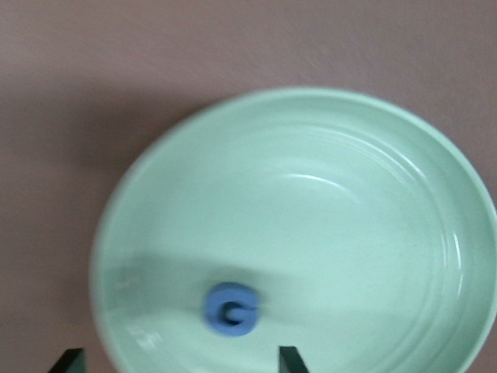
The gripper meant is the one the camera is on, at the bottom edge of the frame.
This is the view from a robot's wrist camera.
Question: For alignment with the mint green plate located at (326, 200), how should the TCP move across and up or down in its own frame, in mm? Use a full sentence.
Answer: Aligning the claw with the mint green plate located at (326, 200) in the tool frame takes 74 mm to the right and 69 mm up.

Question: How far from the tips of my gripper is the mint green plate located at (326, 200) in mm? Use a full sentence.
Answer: Measured at the fingertips, my distance to the mint green plate is 105 mm.

